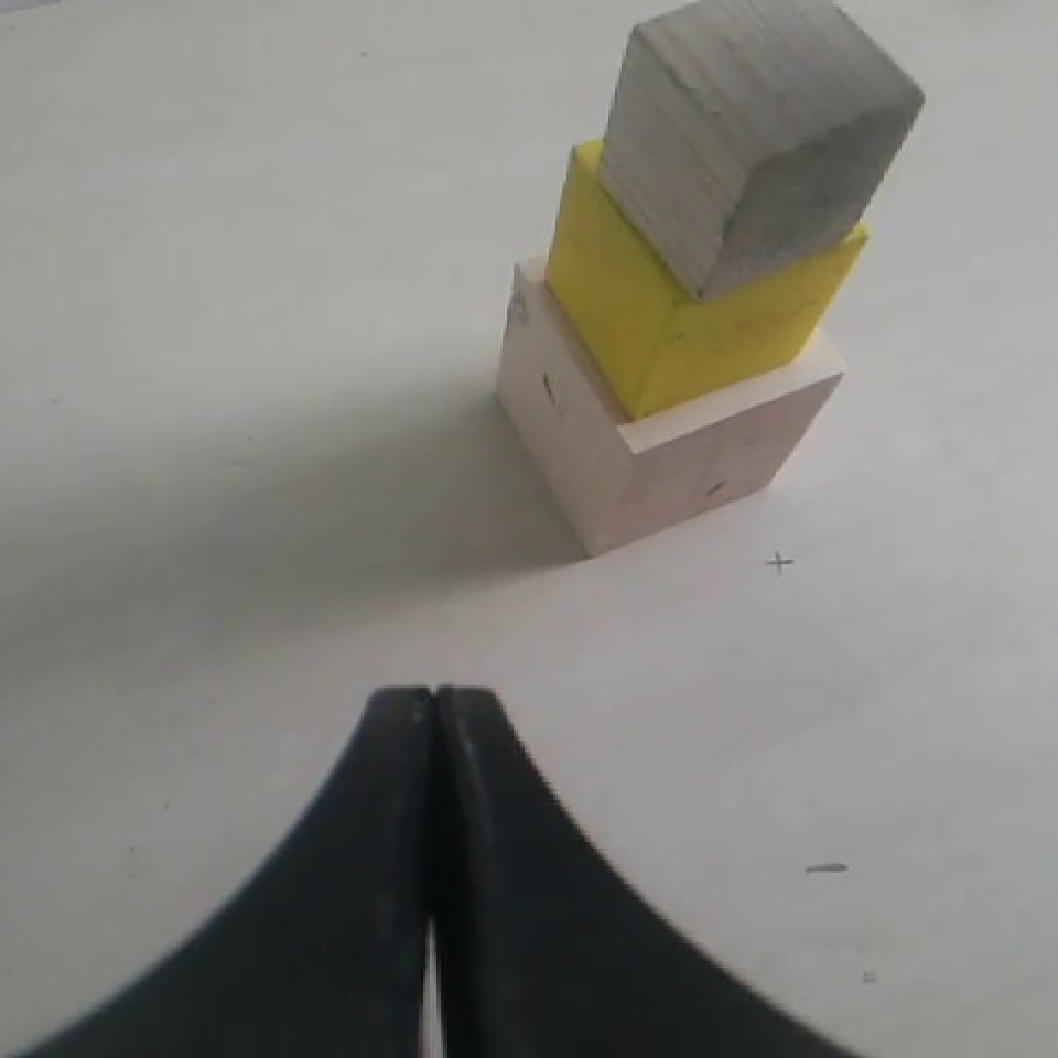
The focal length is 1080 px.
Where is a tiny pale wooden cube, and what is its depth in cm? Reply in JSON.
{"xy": [624, 479], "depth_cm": 34.1}
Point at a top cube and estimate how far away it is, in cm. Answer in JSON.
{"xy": [761, 115], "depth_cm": 24.4}
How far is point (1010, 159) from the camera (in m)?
0.50
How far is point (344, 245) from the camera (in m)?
0.46
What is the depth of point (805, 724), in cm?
36.9
